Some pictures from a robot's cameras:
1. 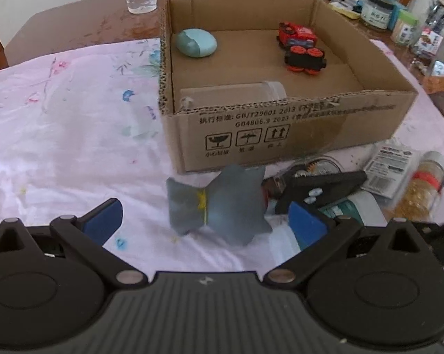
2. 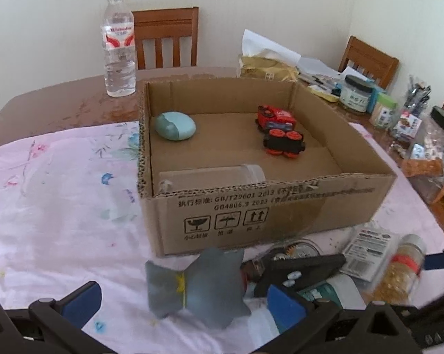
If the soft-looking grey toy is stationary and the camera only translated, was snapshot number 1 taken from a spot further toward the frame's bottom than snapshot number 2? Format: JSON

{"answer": "yes"}

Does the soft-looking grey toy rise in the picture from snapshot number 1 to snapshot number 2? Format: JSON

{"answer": "no"}

